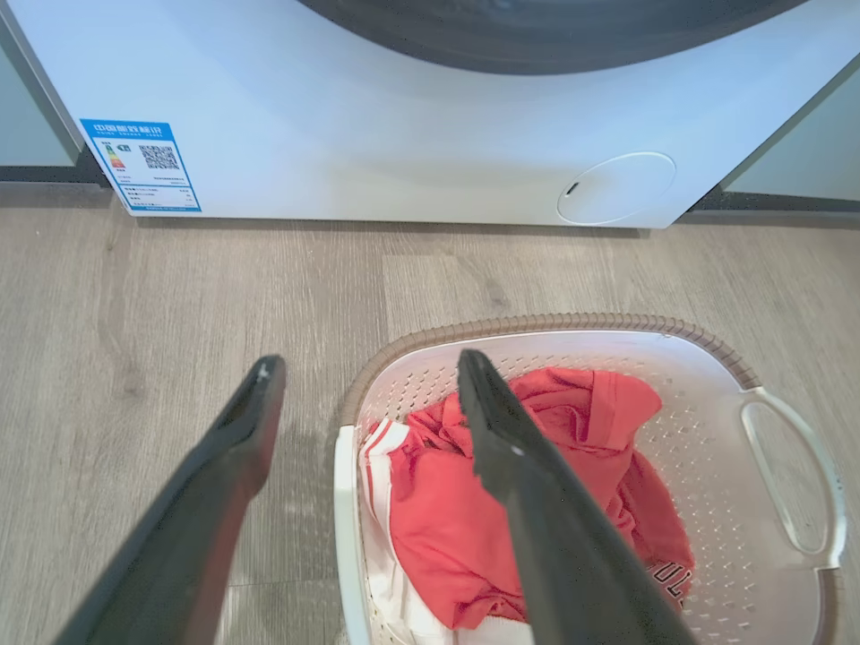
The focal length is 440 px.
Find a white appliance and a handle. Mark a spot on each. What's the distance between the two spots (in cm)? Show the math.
White appliance: pixel (253, 115), depth: about 33.2 cm
Handle: pixel (826, 556), depth: about 24.4 cm
Offset in the image plane: about 46.8 cm
Depth offset = 33.2 - 24.4 = 8.8 cm
Straight-line distance = sqrt(offset in the image plane^2 + depth offset^2) = sqrt(46.8^2 + 8.8^2) = 47.6 cm
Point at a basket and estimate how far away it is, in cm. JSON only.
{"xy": [766, 583], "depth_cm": 27.2}
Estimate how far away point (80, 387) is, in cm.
39.1
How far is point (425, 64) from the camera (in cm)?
29.8
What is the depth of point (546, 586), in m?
0.061
